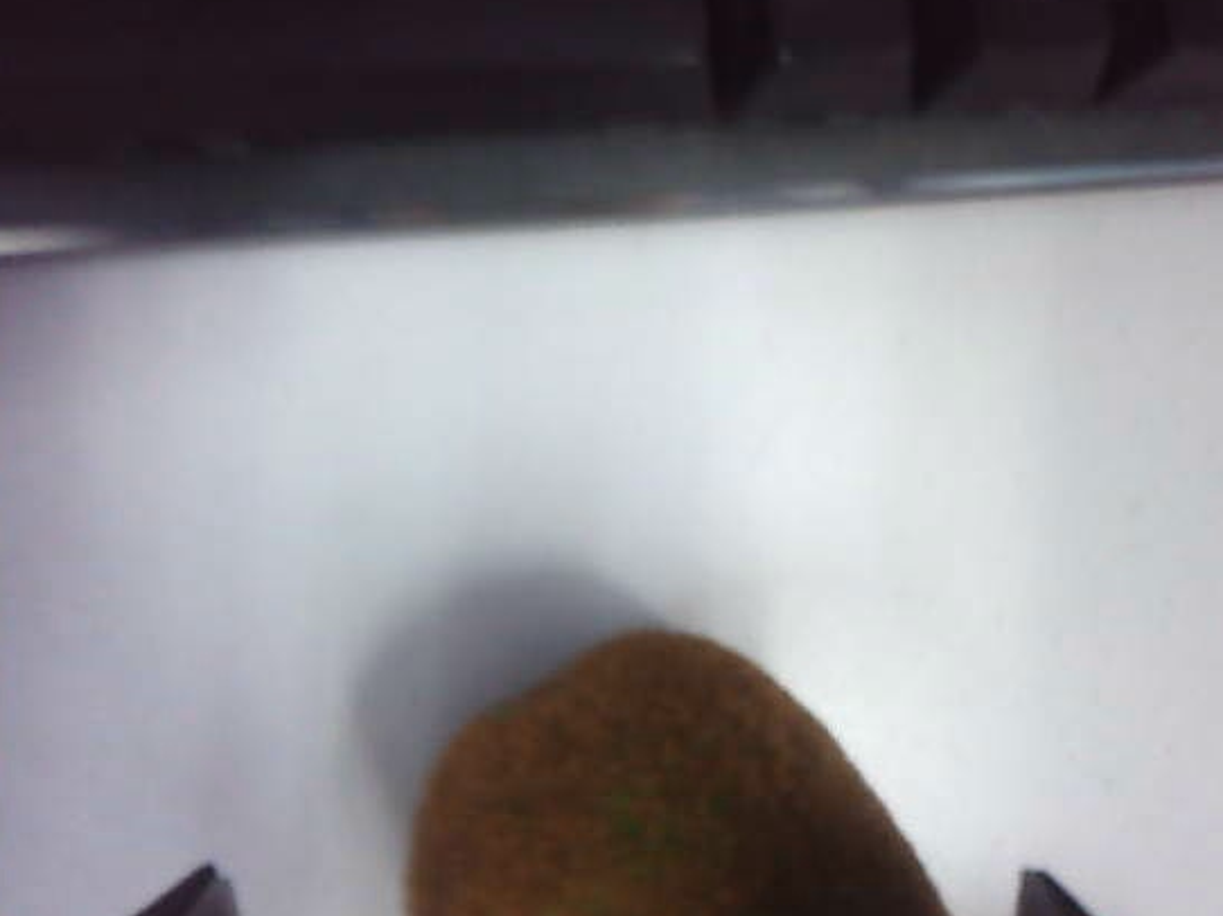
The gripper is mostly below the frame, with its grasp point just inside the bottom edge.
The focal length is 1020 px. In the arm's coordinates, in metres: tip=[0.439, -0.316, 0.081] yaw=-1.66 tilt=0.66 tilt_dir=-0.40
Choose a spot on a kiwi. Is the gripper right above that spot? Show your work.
Kiwi: pixel (648, 838)
Where the gripper would land: (620, 884)
Gap right in the image ≈ 0.003 m
Gap up in the image ≈ 0.003 m
Image right, in the arm's axes = (cos(yaw), sin(yaw)) = (cos(-1.66), sin(-1.66)) = (-0.089, -0.996)
Image up, in the arm's axes = (-sin(yaw), cos(yaw)) = (0.996, -0.089)
Move = gap right × image right + gap up × image up = 0.003 × (-0.089, -0.996) + 0.003 × (0.996, -0.089) = (0.003, -0.003) m
Goal = tip + move = (0.439, -0.316) + (0.003, -0.003) = (0.442, -0.319) m
Distance to move = √(0.003² + (-0.003)²) = 0.004 m
Lined up (within 0.02 m)? 0.004 < 0.02, so yes
